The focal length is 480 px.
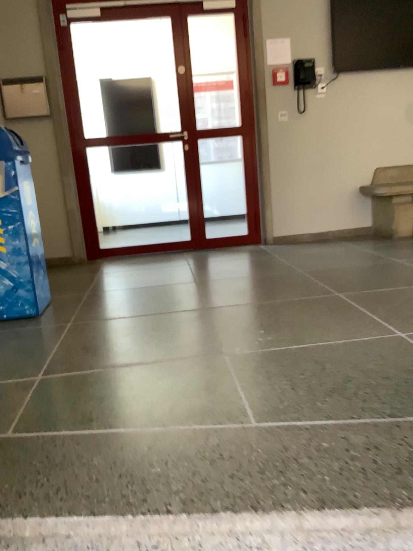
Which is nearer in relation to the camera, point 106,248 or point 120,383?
point 120,383

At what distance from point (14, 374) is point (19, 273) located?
897mm

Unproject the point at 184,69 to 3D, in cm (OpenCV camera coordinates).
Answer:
(-19, -184, 429)

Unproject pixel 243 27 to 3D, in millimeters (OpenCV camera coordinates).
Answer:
(323, -2196, 4237)

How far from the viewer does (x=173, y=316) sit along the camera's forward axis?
246cm

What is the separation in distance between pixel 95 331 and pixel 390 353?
132cm

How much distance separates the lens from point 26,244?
2659mm

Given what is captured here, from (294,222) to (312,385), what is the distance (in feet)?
10.4

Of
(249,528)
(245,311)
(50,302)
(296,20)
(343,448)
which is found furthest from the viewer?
(296,20)

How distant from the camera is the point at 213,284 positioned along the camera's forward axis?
120 inches

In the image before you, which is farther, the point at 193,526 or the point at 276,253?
the point at 276,253

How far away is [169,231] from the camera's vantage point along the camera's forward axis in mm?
4684

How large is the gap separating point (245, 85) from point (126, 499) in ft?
13.0

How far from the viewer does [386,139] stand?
14.8 feet

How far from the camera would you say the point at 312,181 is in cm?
453

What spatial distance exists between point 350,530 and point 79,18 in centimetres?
437

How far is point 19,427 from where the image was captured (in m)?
1.47

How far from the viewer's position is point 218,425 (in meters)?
1.39

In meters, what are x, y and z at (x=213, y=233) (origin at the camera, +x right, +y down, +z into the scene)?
(0.07, -0.42, 4.80)

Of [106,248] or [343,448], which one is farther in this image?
[106,248]

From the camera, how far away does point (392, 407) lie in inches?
54.5

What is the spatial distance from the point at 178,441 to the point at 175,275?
214 centimetres

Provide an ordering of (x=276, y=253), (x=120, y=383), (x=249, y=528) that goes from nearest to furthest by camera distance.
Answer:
(x=249, y=528) → (x=120, y=383) → (x=276, y=253)
